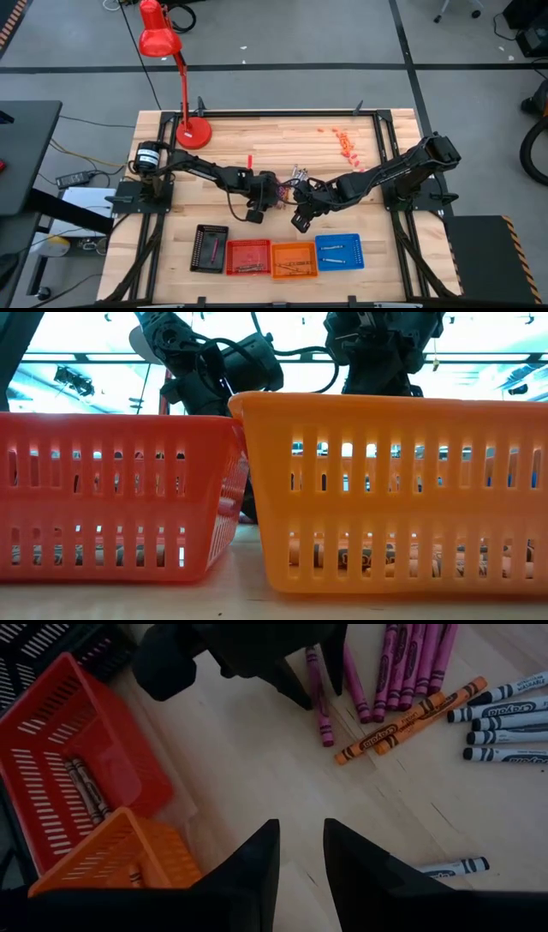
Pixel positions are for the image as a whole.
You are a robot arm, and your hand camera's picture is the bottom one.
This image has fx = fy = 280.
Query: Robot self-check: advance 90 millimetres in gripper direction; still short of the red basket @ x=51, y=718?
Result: Yep
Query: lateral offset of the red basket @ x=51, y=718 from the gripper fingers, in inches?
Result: Left 8.9 inches
